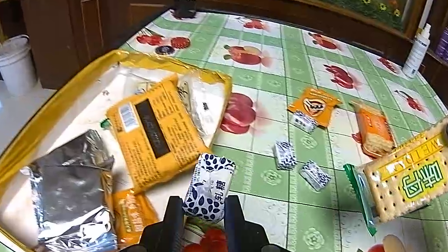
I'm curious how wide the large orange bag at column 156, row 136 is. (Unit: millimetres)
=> 69 millimetres
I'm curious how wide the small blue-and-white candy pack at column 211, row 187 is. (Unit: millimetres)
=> 20 millimetres
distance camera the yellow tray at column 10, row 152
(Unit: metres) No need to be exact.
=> 0.20 metres
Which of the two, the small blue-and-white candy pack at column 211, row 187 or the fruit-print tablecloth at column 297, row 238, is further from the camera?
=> The fruit-print tablecloth
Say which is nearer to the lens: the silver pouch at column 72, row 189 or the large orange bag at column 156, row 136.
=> The silver pouch
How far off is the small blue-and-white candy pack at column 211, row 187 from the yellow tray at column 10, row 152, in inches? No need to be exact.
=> 8 inches
